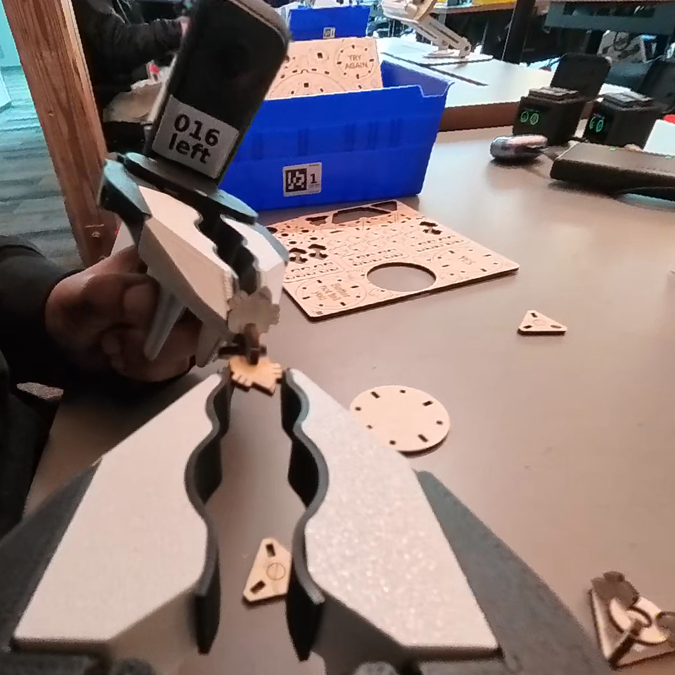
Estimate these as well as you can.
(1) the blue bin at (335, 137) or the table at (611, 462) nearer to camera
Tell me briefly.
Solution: The table is closer.
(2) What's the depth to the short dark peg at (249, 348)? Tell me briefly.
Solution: Roughly 14.6 centimetres from the viewpoint.
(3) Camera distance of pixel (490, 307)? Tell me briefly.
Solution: I'd estimate 37.4 centimetres.
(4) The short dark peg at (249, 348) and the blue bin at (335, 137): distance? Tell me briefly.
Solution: The distance is about 41.7 centimetres.
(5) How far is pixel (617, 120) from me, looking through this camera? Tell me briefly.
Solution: 68.0 centimetres from the camera.
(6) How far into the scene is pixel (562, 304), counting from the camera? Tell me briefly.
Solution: 38.1 centimetres.
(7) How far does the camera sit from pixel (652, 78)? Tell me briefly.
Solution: 72.0 centimetres.
